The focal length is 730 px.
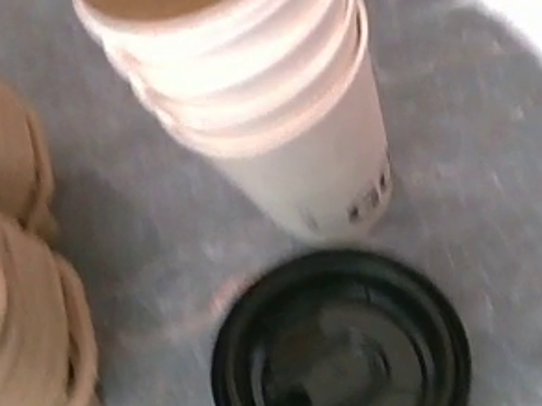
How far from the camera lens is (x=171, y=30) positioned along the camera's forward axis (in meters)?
0.205

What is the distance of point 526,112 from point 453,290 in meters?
0.096

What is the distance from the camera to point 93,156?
43.4 cm

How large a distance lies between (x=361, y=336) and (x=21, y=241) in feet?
0.480

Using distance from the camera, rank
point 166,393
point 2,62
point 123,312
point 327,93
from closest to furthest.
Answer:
point 327,93, point 166,393, point 123,312, point 2,62

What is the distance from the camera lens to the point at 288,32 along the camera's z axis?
0.222 meters

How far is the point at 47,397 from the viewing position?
28.6 cm

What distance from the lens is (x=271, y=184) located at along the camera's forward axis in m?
0.279

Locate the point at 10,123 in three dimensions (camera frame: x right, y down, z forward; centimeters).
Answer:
(-13.0, -4.0, 36.2)

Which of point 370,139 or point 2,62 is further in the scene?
point 2,62

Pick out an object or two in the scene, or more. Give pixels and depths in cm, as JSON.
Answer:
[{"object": "black lid", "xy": [342, 369], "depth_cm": 26.8}]

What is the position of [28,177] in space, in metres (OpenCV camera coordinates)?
(-0.120, -0.013, 0.361)

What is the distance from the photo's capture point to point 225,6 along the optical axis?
204mm

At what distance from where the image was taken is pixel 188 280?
369mm

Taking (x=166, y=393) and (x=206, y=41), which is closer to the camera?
(x=206, y=41)

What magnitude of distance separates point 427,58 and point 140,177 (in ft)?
0.561

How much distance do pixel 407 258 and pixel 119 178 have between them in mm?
176

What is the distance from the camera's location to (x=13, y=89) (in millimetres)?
489
